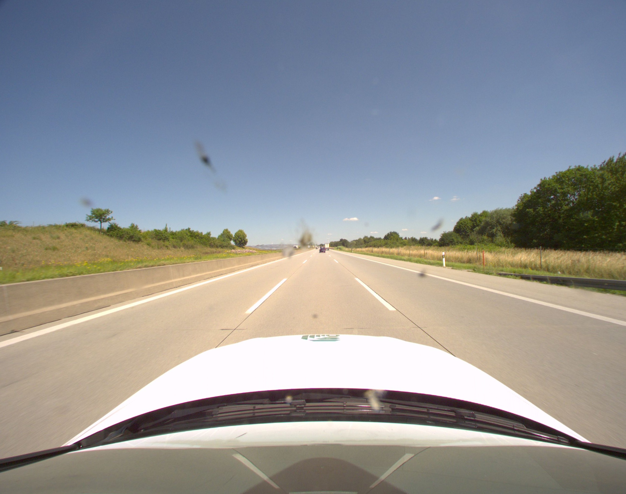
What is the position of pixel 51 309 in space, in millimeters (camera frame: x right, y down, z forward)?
(-5896, 1397, 5199)

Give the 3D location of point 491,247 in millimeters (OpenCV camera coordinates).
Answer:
(26520, 231, 35747)

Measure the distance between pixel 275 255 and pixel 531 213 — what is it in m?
45.6

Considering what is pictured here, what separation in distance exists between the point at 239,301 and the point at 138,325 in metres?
2.52

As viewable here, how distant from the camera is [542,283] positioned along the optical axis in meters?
8.95

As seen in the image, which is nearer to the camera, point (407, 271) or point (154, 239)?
point (407, 271)

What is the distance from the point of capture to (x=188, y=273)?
422 inches

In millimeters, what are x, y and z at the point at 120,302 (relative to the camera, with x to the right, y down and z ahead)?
(-5823, 1665, 6912)

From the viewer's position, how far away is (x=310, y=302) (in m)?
6.58

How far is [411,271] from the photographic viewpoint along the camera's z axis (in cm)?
1405

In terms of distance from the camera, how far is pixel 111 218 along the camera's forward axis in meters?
43.5

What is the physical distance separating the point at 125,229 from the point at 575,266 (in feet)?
202

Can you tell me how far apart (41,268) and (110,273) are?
1369 mm

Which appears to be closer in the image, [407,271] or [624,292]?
[624,292]

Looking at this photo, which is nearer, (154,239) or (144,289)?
(144,289)

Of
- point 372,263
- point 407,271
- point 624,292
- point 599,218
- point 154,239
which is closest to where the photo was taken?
point 624,292

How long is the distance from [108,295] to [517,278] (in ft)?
51.2

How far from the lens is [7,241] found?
27742 mm

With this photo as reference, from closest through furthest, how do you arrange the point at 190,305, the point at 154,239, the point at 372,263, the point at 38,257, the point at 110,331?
the point at 110,331 → the point at 190,305 → the point at 372,263 → the point at 38,257 → the point at 154,239

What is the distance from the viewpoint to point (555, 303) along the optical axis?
6009mm

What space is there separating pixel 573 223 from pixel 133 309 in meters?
56.2

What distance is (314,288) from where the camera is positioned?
8.82 meters

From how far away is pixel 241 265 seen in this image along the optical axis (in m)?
17.7
